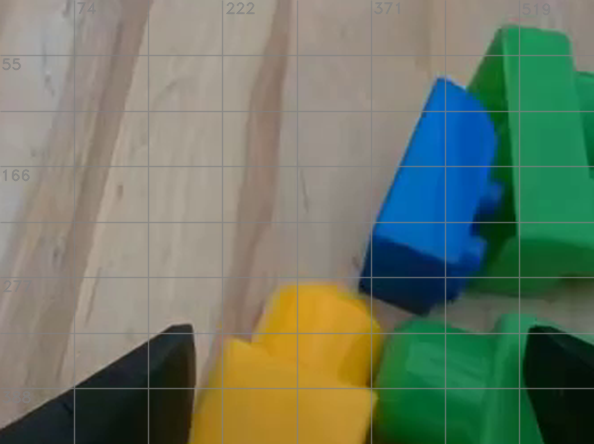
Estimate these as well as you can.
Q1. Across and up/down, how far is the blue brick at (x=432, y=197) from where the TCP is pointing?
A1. 1.4 centimetres to the right, then 2.6 centimetres up

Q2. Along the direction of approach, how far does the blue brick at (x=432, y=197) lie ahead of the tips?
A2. 1.6 centimetres

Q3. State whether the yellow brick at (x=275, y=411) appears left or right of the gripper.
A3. left

